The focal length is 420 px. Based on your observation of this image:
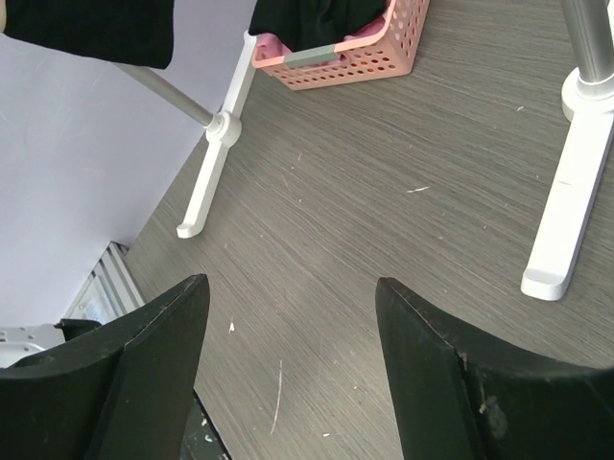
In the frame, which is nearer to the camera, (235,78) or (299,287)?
(299,287)

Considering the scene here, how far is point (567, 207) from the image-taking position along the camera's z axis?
1.108 ft

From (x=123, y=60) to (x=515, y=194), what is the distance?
0.442 meters

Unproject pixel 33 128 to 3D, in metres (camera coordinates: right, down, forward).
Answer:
(-0.432, -0.160, 0.640)

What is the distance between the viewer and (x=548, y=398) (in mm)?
49

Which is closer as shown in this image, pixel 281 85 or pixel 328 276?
pixel 328 276

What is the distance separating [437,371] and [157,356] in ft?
0.204

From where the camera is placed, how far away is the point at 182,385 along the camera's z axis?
0.114 m

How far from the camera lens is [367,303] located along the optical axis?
1.447ft

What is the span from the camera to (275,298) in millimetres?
519

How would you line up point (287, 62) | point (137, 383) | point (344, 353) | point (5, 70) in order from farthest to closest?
point (5, 70), point (287, 62), point (344, 353), point (137, 383)

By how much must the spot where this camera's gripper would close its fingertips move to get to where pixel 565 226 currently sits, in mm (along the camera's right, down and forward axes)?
(213, -22, 185)

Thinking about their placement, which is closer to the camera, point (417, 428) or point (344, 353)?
point (417, 428)

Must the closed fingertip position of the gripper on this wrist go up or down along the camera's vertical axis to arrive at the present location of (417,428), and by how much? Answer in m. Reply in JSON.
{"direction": "down", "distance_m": 0.028}

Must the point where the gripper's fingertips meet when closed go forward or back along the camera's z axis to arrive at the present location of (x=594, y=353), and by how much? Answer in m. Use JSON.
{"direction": "forward", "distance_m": 0.165}

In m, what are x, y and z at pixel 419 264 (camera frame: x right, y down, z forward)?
(0.114, 0.035, 0.421)

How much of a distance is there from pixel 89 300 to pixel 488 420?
860 mm

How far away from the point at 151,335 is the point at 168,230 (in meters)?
0.653

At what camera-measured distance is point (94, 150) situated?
71.0cm

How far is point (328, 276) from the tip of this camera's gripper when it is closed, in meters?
0.336

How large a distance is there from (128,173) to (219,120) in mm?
234

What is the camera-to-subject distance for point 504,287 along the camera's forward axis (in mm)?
367

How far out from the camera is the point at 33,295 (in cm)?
77.4

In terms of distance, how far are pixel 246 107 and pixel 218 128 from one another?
2.51 inches

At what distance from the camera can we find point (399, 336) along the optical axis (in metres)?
0.115

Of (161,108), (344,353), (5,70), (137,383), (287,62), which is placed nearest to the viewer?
(137,383)

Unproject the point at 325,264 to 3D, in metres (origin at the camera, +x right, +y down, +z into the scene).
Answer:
(0.022, 0.041, 0.489)
